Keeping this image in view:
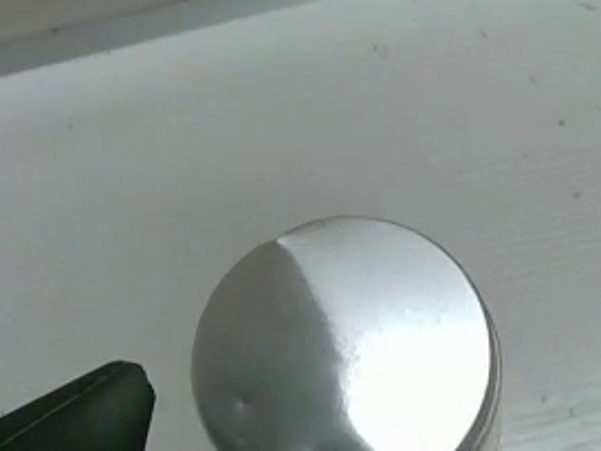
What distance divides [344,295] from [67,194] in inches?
9.14

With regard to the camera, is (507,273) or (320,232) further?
(507,273)

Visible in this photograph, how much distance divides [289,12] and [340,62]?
37 mm

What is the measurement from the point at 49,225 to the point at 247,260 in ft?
0.700

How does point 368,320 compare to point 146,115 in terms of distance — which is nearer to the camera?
point 368,320

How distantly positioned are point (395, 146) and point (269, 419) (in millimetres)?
207

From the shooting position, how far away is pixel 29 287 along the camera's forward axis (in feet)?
1.178

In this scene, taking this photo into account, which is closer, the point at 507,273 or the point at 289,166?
the point at 507,273

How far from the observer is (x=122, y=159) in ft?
1.234

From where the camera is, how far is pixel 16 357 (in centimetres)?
34.7

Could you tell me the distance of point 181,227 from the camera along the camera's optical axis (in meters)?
0.356

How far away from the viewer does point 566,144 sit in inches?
13.23

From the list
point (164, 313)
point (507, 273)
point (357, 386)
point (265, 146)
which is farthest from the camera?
point (265, 146)

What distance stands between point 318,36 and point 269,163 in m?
0.065

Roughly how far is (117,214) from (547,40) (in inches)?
7.54

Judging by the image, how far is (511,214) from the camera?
32.8 cm

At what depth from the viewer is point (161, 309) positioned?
34.2 cm

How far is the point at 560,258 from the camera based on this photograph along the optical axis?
316mm

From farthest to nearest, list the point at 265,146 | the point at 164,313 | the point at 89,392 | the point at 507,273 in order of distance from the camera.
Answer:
the point at 265,146
the point at 164,313
the point at 507,273
the point at 89,392

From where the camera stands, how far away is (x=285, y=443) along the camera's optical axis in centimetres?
15.8

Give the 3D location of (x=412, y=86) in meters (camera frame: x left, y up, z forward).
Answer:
(-0.047, 0.058, 0.362)

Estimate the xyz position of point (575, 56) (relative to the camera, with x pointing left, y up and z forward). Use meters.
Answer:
(-0.114, 0.071, 0.352)

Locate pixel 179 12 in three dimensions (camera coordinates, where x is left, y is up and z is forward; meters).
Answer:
(0.053, 0.096, 0.406)
